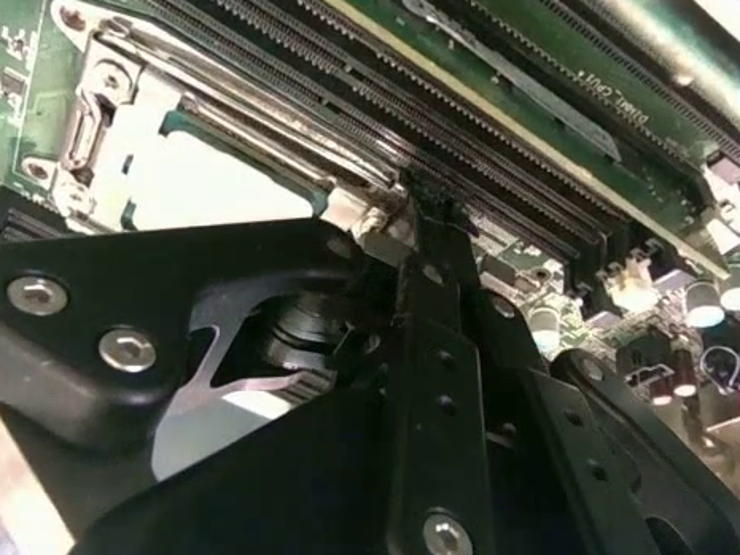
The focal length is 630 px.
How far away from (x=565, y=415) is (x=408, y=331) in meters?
0.03

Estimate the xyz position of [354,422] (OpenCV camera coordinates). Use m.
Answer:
(-0.002, 0.018, 0.081)

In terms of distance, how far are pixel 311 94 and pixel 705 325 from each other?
0.365ft

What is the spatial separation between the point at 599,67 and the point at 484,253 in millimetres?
58

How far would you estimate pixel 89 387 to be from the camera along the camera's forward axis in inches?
2.62

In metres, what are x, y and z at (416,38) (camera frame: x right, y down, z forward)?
(0.007, -0.035, 0.091)

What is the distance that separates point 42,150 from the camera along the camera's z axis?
169 millimetres

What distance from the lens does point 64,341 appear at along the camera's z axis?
69mm

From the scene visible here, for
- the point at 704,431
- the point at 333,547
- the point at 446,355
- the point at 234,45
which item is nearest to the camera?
the point at 333,547

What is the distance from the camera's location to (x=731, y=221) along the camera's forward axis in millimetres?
140

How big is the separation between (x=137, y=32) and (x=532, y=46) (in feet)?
0.27

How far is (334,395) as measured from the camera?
0.08 m

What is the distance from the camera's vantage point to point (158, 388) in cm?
7.0

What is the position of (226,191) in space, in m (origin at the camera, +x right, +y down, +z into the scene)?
(-0.035, -0.021, 0.155)

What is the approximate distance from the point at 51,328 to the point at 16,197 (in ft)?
0.45

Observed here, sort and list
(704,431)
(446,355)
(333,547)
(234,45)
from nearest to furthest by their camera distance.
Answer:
1. (333,547)
2. (446,355)
3. (234,45)
4. (704,431)

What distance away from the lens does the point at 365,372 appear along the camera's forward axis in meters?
0.10

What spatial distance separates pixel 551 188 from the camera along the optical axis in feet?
0.46

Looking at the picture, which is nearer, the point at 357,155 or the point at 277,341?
the point at 277,341

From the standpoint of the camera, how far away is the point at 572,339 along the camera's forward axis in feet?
0.61

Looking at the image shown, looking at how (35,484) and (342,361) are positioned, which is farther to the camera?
(342,361)

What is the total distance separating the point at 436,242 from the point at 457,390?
5.3 centimetres

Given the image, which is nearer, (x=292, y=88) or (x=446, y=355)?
(x=446, y=355)
